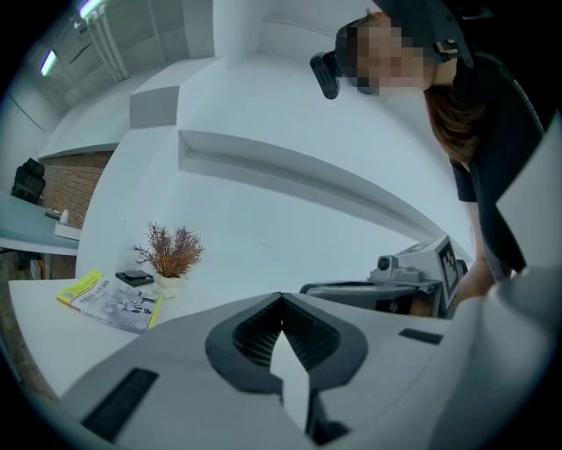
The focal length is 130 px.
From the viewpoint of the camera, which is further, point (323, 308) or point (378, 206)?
point (378, 206)

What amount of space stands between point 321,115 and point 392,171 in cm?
61.6

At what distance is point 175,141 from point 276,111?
0.585 m

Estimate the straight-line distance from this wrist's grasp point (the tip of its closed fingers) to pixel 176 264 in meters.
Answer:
0.455

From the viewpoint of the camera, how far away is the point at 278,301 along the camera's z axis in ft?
0.328

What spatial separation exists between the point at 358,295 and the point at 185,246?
1.665 feet

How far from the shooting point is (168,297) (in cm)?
34.4

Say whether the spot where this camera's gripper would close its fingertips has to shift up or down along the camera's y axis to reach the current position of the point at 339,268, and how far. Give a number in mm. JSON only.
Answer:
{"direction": "down", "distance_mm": 195}

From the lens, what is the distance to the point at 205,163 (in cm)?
66.6

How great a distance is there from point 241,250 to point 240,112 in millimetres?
751

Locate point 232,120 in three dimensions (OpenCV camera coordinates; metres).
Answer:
(-0.253, -0.549, 0.570)

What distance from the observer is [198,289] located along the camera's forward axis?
534 millimetres

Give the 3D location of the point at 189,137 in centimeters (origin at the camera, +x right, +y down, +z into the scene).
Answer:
(-49.9, -48.0, 56.3)

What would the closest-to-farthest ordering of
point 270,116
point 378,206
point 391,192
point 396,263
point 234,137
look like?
point 396,263 < point 234,137 < point 270,116 < point 391,192 < point 378,206

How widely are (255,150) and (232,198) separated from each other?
0.916 ft

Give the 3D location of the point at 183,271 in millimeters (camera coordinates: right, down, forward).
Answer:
(-351, 167, 401)

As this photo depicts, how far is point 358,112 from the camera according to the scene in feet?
2.701

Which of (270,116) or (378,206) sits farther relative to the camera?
(378,206)

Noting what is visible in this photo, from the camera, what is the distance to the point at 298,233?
690 mm

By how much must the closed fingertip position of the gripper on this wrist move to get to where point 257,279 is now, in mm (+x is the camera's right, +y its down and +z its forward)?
(-117, 207, 495)

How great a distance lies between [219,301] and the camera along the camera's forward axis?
1.693ft

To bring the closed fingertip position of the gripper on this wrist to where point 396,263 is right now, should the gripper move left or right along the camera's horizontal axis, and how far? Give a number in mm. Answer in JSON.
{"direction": "right", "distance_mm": 129}

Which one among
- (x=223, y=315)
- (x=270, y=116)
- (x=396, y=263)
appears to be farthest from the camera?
(x=270, y=116)

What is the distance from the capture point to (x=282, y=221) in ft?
2.253

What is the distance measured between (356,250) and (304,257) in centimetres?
34.8

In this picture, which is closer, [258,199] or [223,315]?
[223,315]

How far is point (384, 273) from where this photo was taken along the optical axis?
129mm
